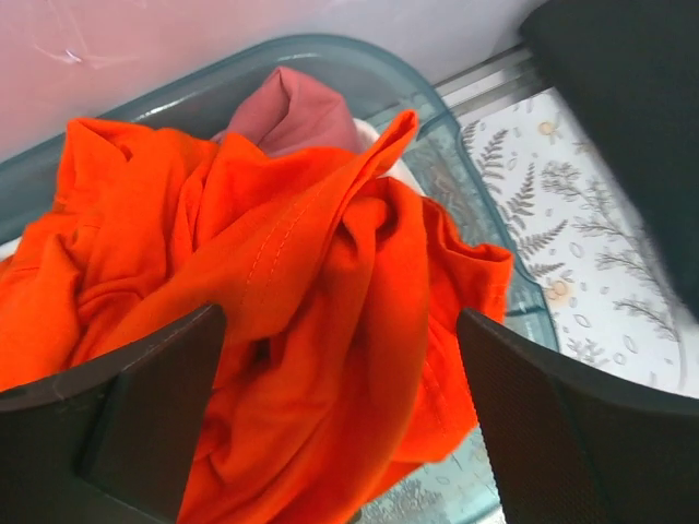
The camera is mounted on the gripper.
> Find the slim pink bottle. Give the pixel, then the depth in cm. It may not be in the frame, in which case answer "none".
none
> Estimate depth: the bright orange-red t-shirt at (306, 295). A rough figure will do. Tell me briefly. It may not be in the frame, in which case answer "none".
15 cm, roughly.
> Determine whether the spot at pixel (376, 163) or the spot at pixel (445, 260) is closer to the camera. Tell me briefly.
the spot at pixel (376, 163)
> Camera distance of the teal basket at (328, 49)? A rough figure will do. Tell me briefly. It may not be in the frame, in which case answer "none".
Roughly 22 cm from the viewpoint.
